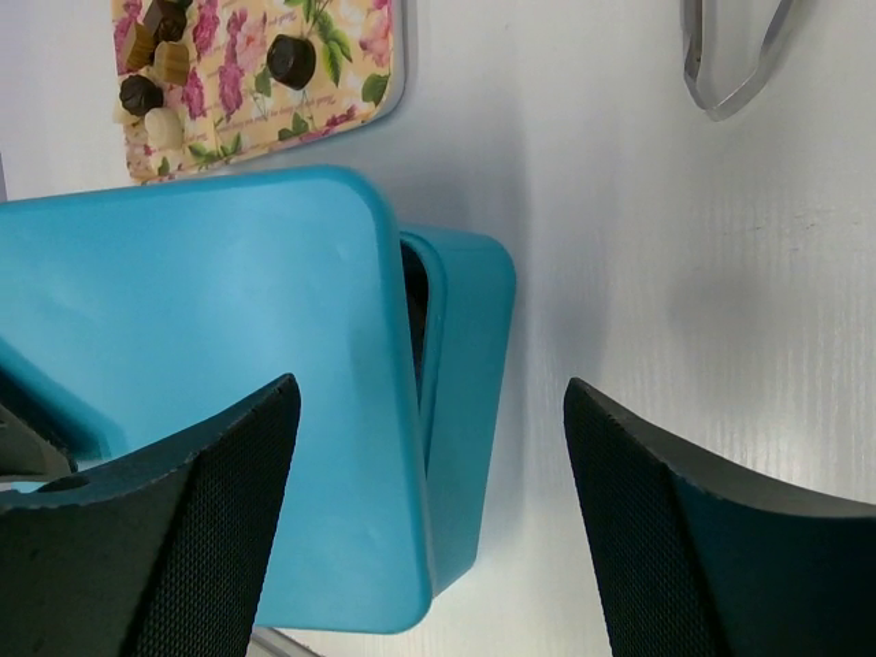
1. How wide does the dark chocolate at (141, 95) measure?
1.1 inches.
